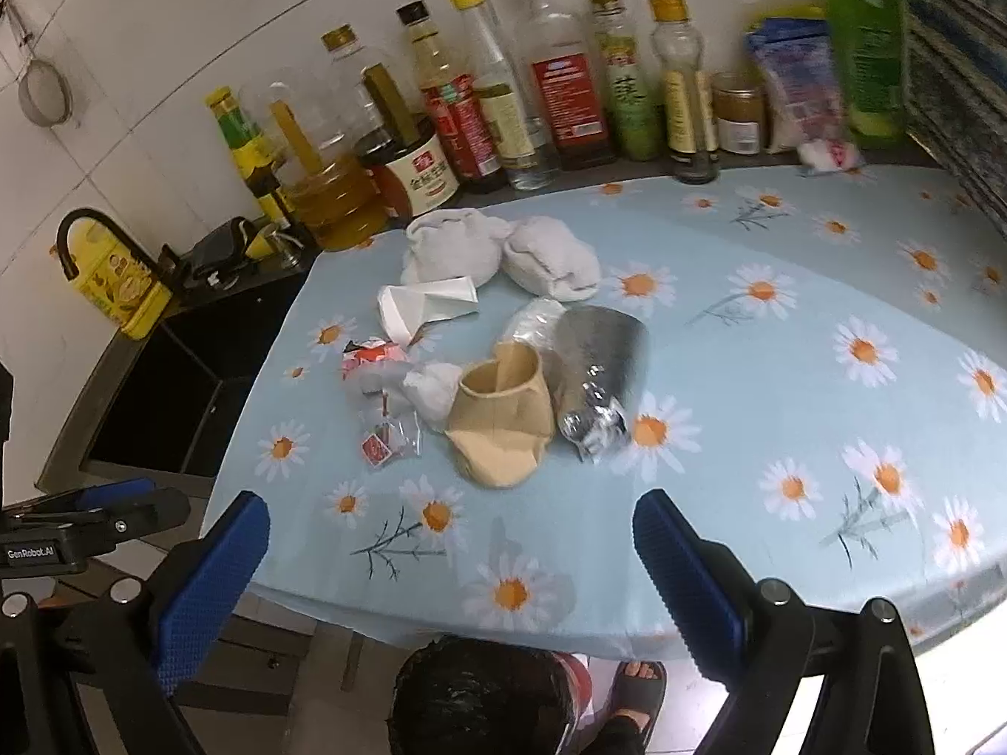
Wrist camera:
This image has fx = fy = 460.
At full length, the tan crumpled paper bag measures close to 4 inches.
The silver foil pouch sits 10 inches from the camera.
The Euclidean distance from the light blue daisy tablecloth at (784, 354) to the tan crumpled paper bag at (502, 417) measures 8 inches.
